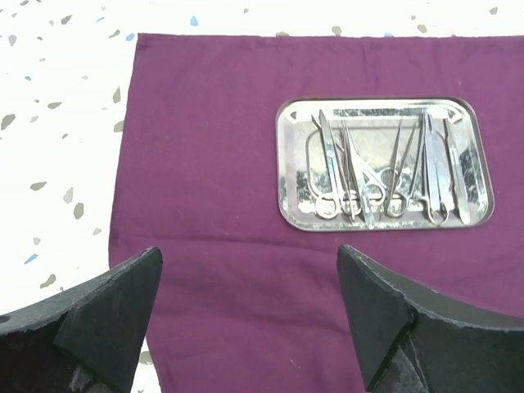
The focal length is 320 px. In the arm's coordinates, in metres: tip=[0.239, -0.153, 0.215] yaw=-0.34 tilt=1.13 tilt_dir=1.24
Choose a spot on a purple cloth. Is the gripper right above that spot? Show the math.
Purple cloth: at (248, 318)
Spot straight below the gripper: (258, 276)
Gap right in the image: about -0.010 m
Gap up in the image: about -0.043 m
Image right, in the arm's axes = (cos(yaw), sin(yaw)) = (cos(-0.34), sin(-0.34)) = (0.943, -0.333)
Image up, in the arm's axes = (-sin(yaw), cos(yaw)) = (0.333, 0.943)
Move = gap right * image right + gap up * image up = -0.010 * (0.943, -0.333) + (-0.043) * (0.333, 0.943) = (-0.024, -0.037) m
Goal = tip + move = (0.239, -0.153) + (-0.024, -0.037) = (0.215, -0.190) m
Distance to move = sqrt((-0.024)^2 + (-0.037)^2) = 0.044 m
Lined up (within 0.02 m)? 0.044 >= 0.02, so no
